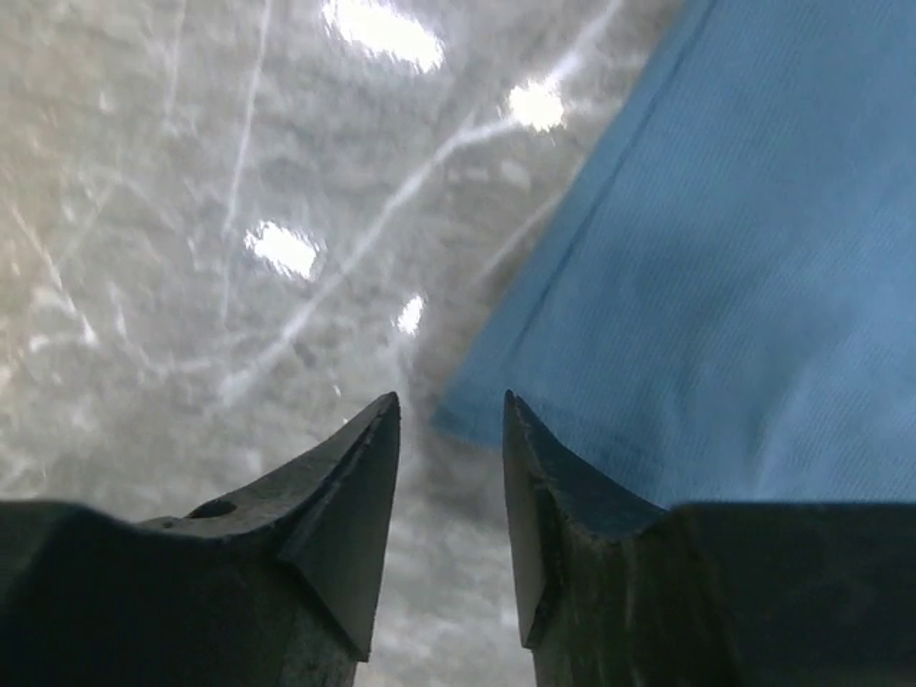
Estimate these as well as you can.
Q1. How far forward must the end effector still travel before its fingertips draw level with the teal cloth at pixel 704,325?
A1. About 1.8 cm.

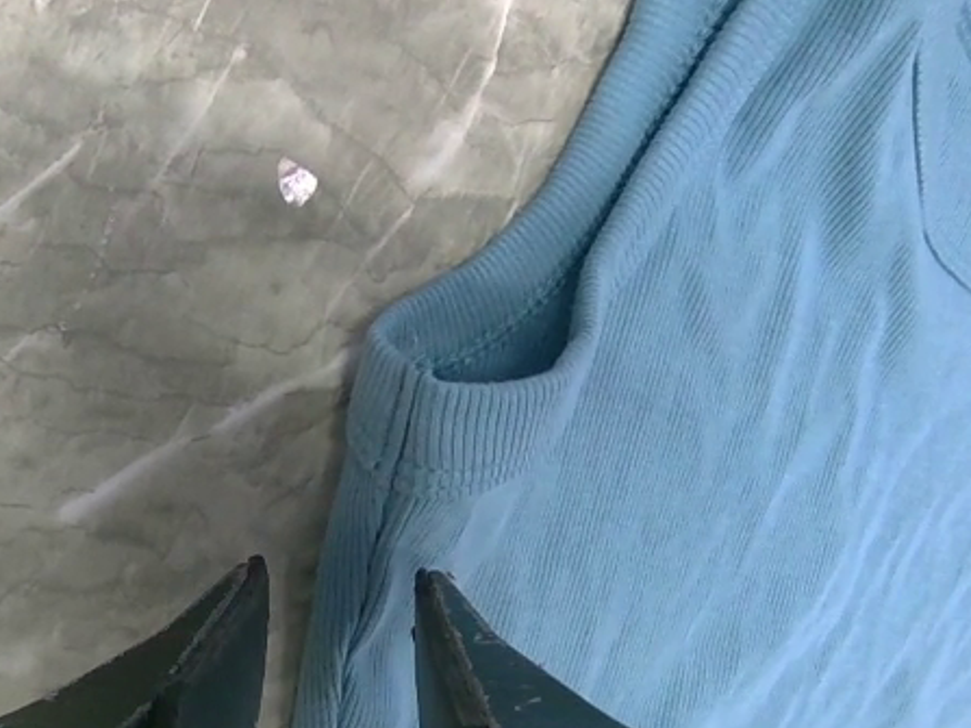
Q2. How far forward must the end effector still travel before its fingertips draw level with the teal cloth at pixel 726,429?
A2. About 5.5 cm.

